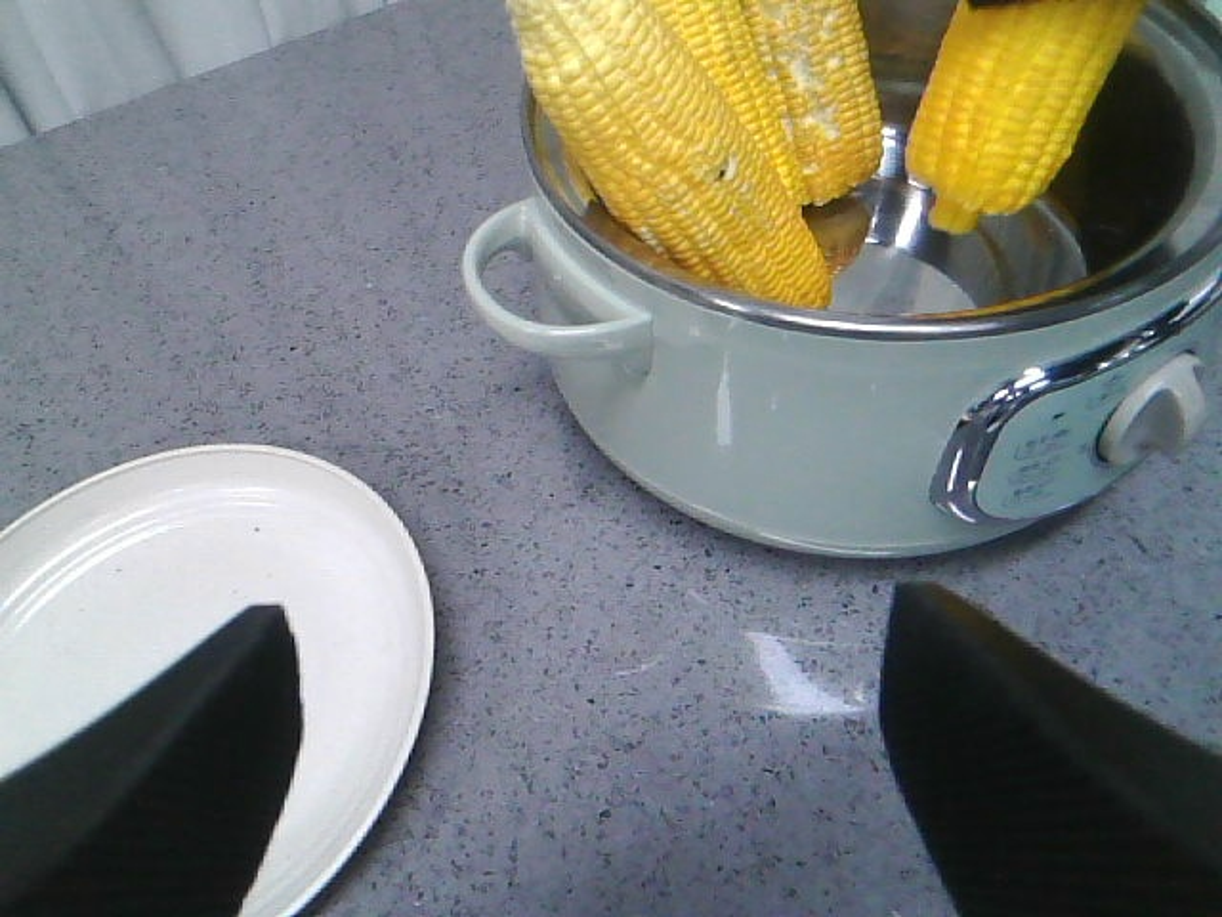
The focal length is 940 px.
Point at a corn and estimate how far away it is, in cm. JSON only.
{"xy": [1020, 71], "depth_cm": 24.2}
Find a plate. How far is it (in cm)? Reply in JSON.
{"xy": [149, 553], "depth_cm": 38.0}
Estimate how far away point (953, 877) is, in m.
0.105
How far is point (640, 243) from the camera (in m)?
0.297
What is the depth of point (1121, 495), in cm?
36.7
